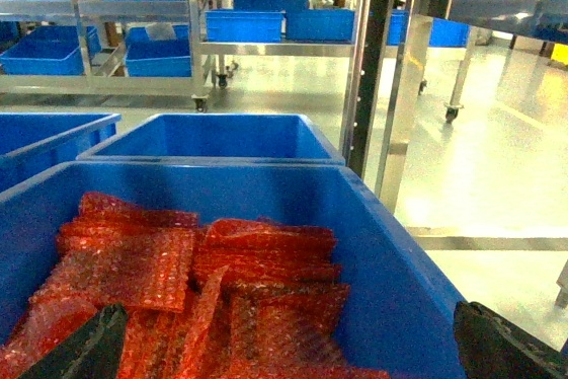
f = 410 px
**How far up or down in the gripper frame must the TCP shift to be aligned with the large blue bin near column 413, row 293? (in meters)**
0.087 meters down

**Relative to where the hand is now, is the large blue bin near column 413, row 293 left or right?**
right

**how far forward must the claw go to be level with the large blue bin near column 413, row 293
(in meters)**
0.118 meters

